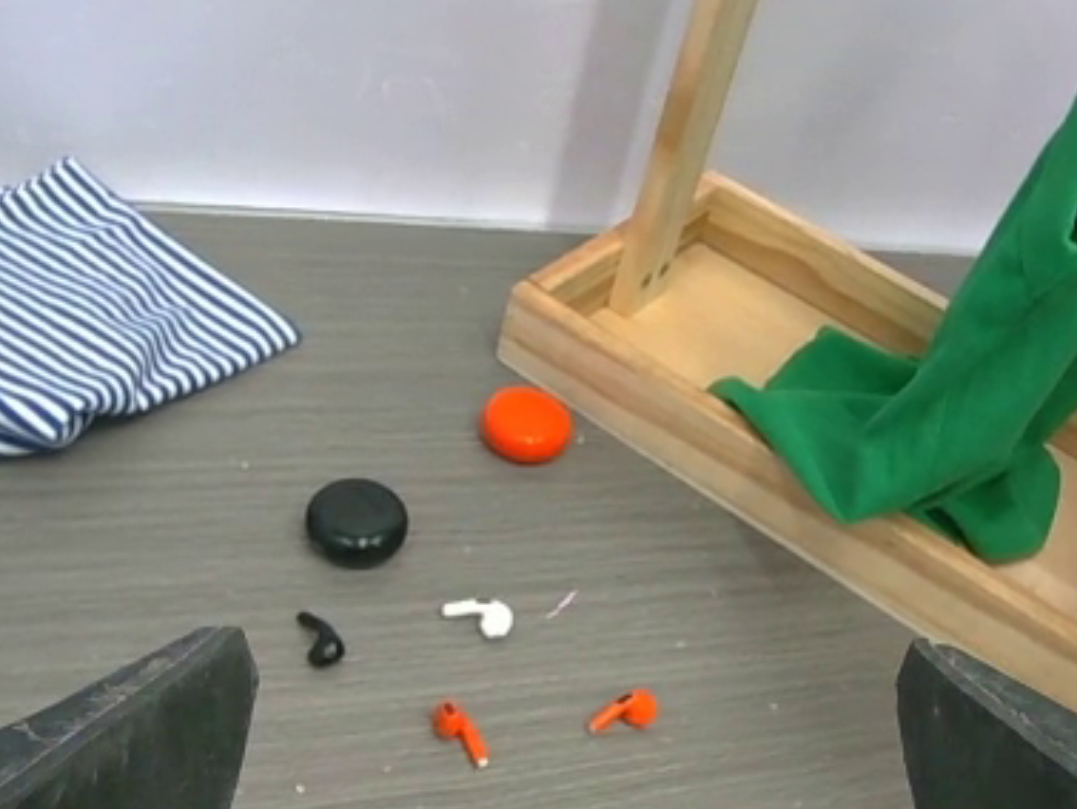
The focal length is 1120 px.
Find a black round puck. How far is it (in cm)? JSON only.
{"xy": [354, 522], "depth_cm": 52.9}
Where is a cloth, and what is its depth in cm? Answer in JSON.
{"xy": [1, 317], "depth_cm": 55.7}
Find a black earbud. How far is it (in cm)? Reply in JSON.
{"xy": [331, 650], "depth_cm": 49.2}
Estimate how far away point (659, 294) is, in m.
0.74
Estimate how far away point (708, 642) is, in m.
0.56
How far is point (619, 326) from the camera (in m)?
0.71
